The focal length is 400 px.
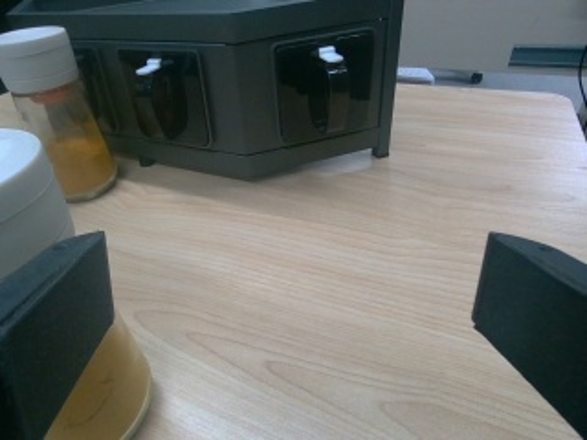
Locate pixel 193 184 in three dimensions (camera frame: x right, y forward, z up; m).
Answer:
(-0.100, 0.392, 0.036)

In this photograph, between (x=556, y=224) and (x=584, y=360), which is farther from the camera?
(x=556, y=224)

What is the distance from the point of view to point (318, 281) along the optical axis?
11.01 inches

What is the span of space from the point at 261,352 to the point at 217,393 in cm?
3.4

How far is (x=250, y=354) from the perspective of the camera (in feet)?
0.759

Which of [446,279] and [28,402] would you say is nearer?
[28,402]

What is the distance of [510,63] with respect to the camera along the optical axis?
139.1 cm

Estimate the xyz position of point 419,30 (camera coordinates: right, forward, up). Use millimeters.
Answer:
(431, 1423, 659)

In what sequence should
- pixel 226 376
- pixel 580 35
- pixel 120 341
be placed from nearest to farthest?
1. pixel 120 341
2. pixel 226 376
3. pixel 580 35

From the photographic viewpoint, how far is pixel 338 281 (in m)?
0.279

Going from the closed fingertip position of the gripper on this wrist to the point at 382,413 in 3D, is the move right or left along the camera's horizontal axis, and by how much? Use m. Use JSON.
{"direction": "right", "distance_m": 0.046}

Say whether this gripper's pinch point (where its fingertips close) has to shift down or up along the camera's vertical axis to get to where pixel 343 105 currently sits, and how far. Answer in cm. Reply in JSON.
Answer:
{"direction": "up", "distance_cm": 10.4}

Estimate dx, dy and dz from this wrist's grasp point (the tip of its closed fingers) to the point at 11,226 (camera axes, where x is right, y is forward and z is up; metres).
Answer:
(-0.084, 0.001, 0.005)

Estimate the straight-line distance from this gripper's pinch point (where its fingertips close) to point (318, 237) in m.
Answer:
0.207

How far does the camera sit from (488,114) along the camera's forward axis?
50.0cm

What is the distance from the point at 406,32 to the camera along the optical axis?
4.727 ft

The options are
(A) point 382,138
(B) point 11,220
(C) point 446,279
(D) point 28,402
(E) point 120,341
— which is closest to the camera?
(D) point 28,402

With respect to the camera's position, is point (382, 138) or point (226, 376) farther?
point (382, 138)

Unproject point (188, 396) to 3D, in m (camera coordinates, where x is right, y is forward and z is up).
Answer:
(-0.057, 0.209, -0.095)

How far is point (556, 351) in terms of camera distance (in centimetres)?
8.1

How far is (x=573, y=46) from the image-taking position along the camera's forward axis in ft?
4.298

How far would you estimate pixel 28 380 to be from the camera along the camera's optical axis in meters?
0.059

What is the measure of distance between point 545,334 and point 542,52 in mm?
1567

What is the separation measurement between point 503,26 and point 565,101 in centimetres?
99.6

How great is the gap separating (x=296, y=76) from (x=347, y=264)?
16.2cm

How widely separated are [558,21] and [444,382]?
1.448 m

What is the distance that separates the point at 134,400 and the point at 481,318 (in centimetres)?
16.0
